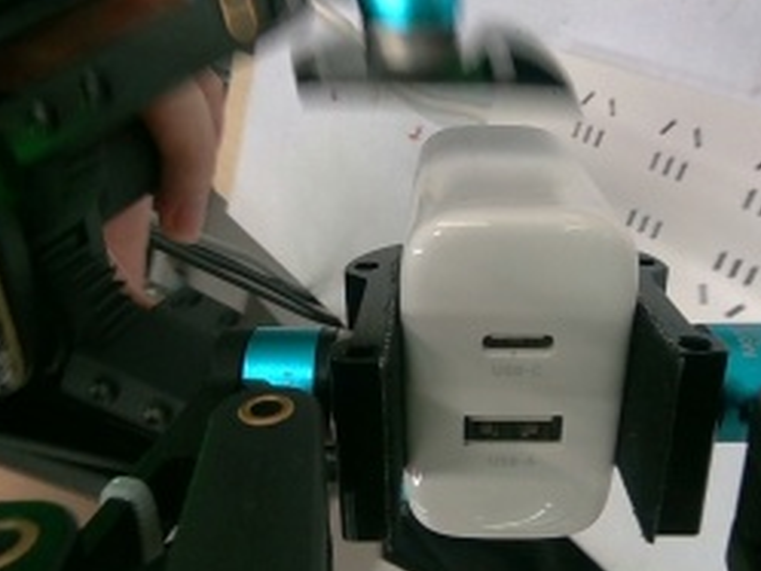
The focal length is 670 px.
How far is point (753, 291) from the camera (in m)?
0.243
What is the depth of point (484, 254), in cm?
8.5
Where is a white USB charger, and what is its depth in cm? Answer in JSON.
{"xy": [518, 279], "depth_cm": 8.6}
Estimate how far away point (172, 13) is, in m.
0.108
